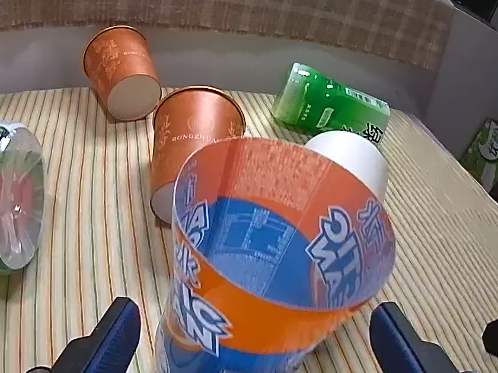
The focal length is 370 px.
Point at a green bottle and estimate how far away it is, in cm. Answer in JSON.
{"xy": [314, 103], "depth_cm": 35.1}
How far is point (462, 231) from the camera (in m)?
0.338
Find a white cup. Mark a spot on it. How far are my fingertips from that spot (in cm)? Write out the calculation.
Where the fingertips would meet: pixel (251, 305), depth ≈ 13.1 cm
White cup: pixel (347, 149), depth ≈ 24.2 cm
Ahead = object depth − fingertip depth = 24.2 − 13.1 = 11.1 cm
Right of the fingertips ≈ 6.5 cm
Down from the fingertips ≈ -7.7 cm
Total distance = √(ahead² + right² + down²) = √(11.1² + 6.5² + (-7.7)²) = 15.0 cm
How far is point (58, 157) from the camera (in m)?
0.263
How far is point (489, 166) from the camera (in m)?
0.707
